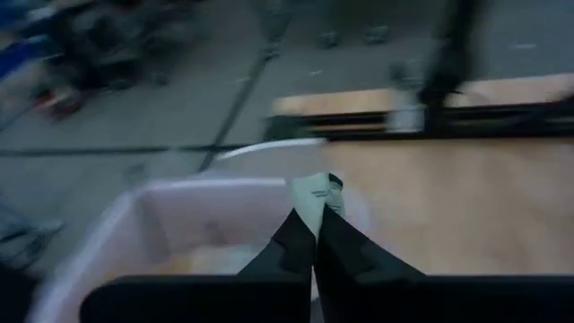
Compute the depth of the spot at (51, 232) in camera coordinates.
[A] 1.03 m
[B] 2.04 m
B
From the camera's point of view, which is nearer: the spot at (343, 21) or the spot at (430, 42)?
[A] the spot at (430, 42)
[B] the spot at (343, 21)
A
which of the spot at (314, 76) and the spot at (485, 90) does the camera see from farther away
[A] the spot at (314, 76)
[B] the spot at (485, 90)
A
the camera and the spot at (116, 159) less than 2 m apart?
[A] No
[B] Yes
A
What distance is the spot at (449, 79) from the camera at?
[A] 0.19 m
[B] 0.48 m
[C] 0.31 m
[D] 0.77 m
B
